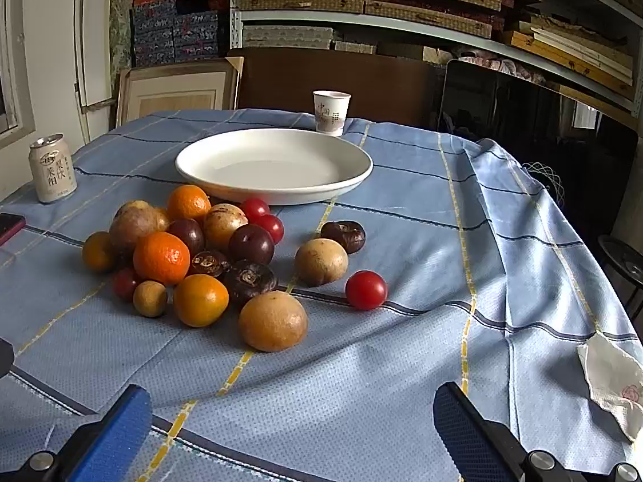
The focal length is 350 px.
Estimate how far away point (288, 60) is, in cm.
127.3
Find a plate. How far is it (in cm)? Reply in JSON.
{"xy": [277, 165], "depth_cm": 48.6}
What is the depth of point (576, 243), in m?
0.350
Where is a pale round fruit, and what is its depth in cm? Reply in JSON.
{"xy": [270, 320], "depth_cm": 22.5}
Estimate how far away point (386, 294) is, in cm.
26.3
